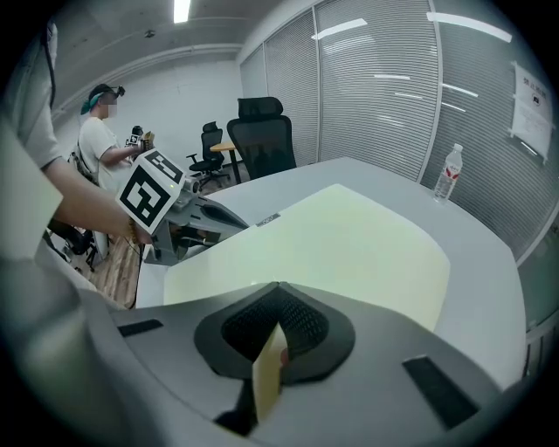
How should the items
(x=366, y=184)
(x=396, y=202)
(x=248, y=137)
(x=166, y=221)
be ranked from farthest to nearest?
(x=248, y=137) → (x=366, y=184) → (x=396, y=202) → (x=166, y=221)

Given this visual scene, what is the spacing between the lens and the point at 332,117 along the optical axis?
103.4 cm

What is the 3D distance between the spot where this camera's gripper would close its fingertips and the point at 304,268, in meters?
0.038

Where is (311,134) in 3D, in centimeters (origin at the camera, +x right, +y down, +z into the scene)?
(33.6, -99.5, 132.0)

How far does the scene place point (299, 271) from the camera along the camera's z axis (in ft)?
0.418

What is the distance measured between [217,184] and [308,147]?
70.02 inches

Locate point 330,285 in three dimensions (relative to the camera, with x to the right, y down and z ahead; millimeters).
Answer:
(48, 63, 119)

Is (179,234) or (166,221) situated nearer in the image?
(166,221)

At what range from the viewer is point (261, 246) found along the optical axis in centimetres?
14.3

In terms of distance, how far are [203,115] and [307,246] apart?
10.638ft

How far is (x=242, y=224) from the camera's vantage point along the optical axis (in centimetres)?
21.8

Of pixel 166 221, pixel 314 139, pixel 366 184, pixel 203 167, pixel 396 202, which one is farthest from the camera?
pixel 203 167

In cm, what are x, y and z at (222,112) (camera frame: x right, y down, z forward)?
(-119.9, -221.3, 208.3)

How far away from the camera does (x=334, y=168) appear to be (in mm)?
538

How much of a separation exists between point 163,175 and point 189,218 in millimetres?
60

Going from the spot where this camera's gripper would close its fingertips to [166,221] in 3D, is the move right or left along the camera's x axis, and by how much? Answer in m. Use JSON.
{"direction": "left", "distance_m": 0.123}

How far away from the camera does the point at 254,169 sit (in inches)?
32.85

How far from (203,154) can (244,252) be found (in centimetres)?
276.0

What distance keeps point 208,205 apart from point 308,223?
0.161 metres

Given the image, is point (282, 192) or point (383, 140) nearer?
point (282, 192)

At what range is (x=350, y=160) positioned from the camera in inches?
25.65

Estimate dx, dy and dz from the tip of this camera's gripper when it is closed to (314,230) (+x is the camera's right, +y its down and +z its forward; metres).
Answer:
(0.044, -0.043, 0.040)

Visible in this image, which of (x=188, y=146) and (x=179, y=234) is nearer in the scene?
(x=179, y=234)

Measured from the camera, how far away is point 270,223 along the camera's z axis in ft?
0.512

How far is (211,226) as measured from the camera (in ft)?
0.552

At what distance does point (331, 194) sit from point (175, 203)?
7.92 inches
